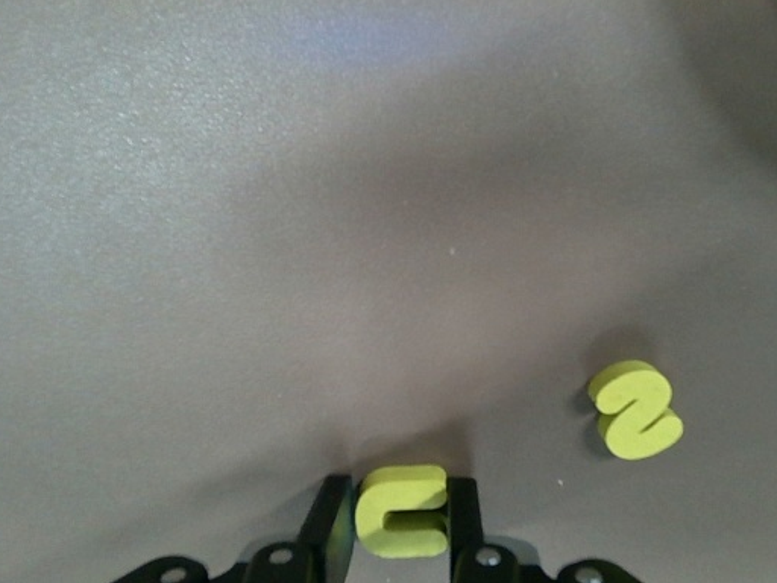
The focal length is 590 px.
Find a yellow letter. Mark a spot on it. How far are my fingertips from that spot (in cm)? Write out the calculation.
Where the fingertips would meet: at (405, 513), depth ≈ 16.4 cm
Yellow letter: at (390, 529), depth ≈ 15.4 cm
Forward = object depth − fingertip depth = 15.4 − 16.4 = -1.0 cm
Right of the fingertips ≈ -0.3 cm
Down from the fingertips ≈ 0.1 cm
Total distance = √(forward² + right² + down²) = √((-1.0)² + (-0.3)² + 0.1²) = 1.0 cm
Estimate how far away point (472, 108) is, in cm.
13.4
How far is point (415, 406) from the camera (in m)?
0.152
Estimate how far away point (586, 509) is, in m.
0.164
